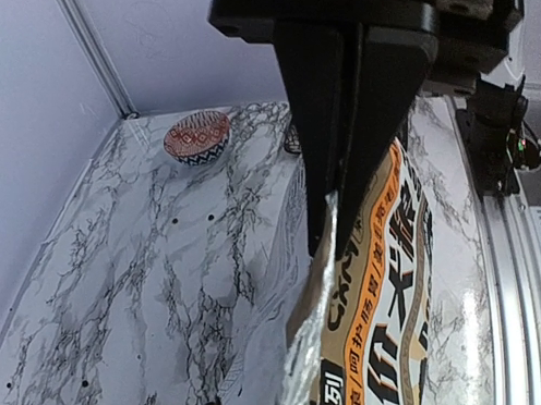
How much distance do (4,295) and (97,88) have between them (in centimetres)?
50.6

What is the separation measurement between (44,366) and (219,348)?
278 mm

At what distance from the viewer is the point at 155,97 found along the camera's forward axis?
2.750 ft

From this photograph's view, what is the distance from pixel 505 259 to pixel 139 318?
48.6cm

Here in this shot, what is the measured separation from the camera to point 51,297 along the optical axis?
50.8 centimetres

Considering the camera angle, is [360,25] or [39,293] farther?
[39,293]

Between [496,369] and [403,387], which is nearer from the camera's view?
[403,387]

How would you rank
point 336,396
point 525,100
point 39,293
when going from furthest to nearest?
point 39,293, point 525,100, point 336,396

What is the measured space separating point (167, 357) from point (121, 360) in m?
0.068

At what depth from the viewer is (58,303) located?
49.8cm

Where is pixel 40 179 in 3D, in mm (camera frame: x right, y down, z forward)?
(-444, -52, 619)

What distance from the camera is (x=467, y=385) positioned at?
0.316 metres

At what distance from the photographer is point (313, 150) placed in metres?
0.112

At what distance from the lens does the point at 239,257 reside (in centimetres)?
48.8

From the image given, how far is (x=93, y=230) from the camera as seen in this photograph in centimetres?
58.7

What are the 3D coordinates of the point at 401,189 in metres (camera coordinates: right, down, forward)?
(0.079, -0.008, 0.213)

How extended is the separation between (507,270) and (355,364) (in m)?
0.361

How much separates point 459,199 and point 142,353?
0.474m

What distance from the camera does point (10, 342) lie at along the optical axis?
0.464 metres

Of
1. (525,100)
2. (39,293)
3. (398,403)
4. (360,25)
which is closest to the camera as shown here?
(360,25)

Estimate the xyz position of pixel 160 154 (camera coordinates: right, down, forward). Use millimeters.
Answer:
(-208, -94, 679)

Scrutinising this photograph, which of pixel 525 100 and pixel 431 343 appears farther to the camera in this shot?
pixel 525 100

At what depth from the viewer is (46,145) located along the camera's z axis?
63.2 cm
